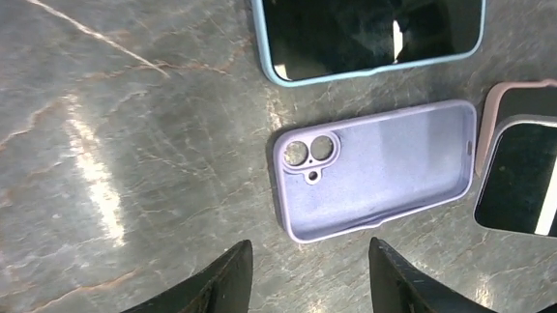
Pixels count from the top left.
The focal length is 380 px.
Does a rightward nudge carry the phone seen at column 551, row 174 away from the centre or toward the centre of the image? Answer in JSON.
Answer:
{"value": "away from the centre"}
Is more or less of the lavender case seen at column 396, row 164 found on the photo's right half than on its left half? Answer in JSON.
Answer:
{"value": "more"}
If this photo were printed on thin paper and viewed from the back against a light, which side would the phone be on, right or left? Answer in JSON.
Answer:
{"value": "left"}
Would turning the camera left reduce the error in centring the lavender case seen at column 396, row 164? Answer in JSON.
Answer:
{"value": "no"}
